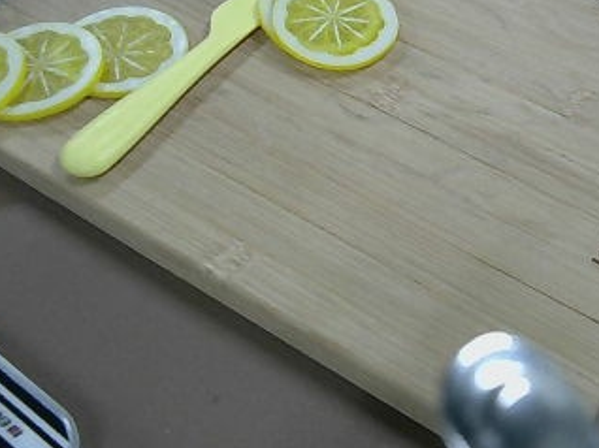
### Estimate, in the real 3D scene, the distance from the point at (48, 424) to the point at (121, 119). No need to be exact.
13 cm

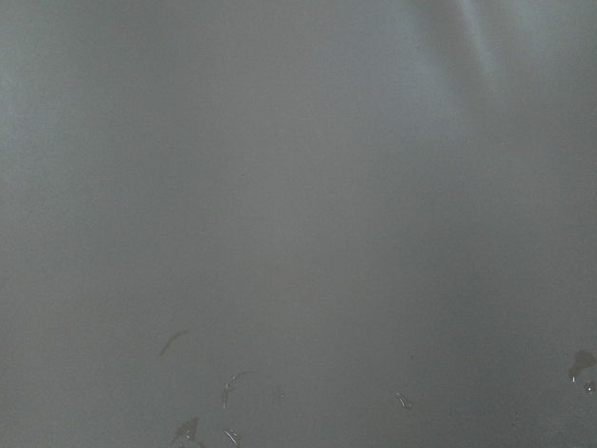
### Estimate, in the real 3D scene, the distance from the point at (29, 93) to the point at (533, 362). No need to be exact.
54 cm

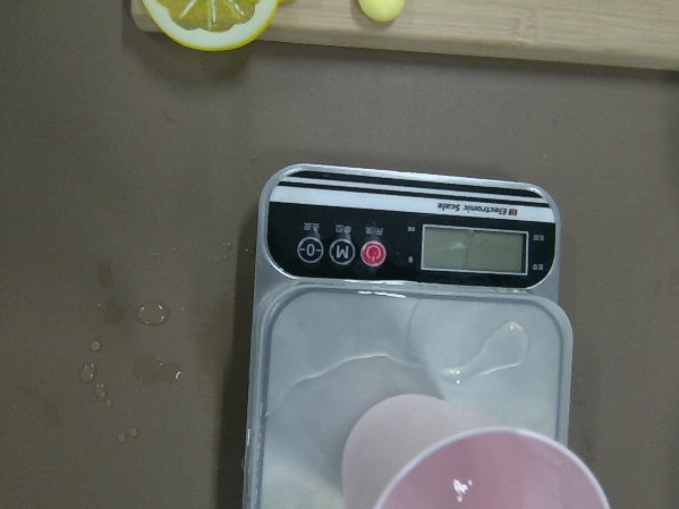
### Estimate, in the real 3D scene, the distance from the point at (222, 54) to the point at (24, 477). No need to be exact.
21 cm

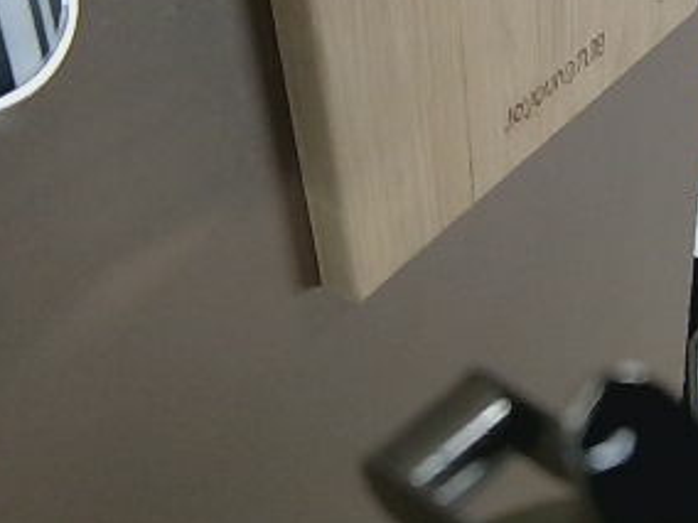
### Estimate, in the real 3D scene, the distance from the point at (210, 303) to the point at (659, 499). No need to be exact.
18 cm

